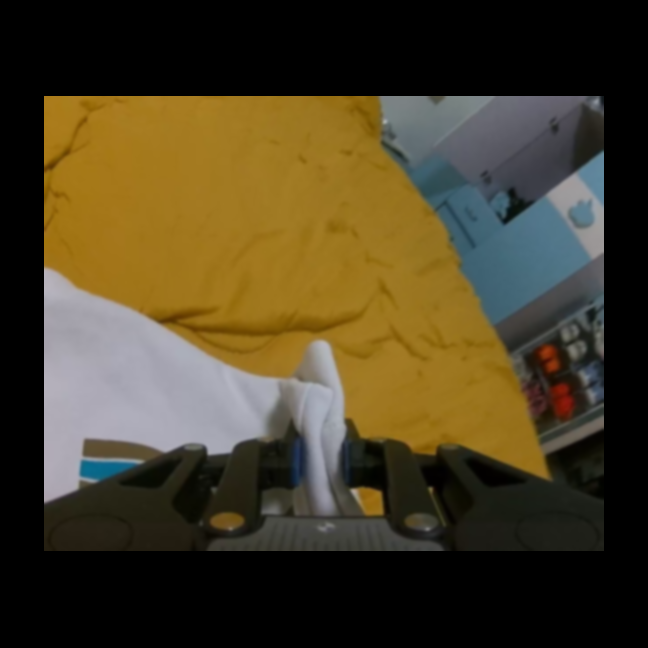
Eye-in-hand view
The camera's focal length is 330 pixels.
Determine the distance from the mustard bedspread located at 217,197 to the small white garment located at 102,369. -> Around 20.3 cm.
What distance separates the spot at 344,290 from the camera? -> It's roughly 31.7 cm from the lens.
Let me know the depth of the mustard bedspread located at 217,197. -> It's roughly 28.7 cm from the lens.
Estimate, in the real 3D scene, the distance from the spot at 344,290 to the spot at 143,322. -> The distance is about 19.5 cm.
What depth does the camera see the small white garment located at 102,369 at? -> Roughly 14.2 cm from the viewpoint.
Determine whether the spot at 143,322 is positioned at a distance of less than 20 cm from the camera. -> Yes
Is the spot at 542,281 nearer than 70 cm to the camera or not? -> No
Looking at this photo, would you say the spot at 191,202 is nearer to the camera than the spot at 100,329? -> No
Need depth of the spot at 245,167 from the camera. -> That's 34.8 cm.
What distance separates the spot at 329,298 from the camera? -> Approximately 29.7 cm.
